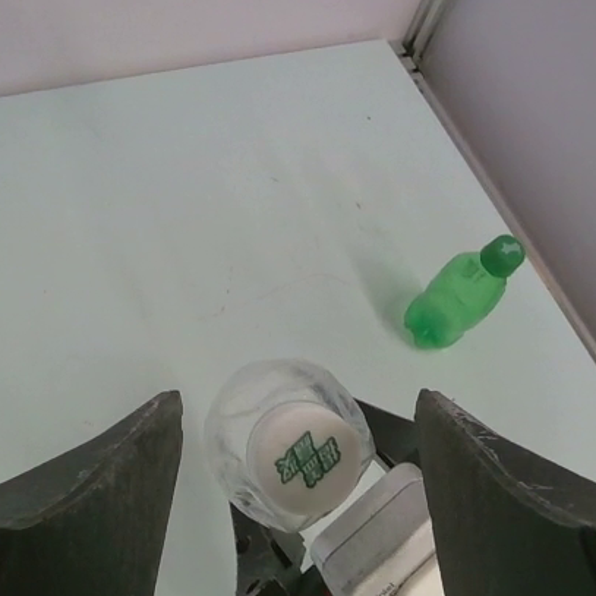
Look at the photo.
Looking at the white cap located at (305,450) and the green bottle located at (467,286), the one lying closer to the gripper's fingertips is the white cap.
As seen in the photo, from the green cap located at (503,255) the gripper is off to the left.
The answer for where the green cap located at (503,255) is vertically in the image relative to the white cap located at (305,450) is up.
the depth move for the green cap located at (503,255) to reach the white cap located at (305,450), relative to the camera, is closer
